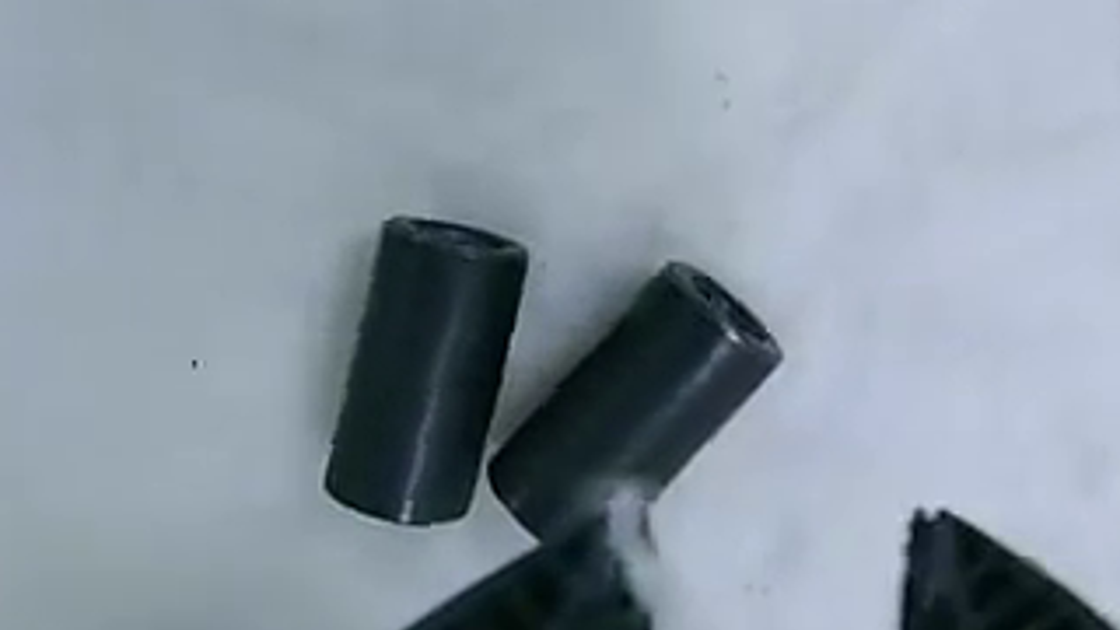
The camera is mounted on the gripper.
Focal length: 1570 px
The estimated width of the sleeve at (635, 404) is 0.017 metres.
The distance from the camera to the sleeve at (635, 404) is 0.182 metres.
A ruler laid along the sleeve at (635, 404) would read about 0.037 metres.
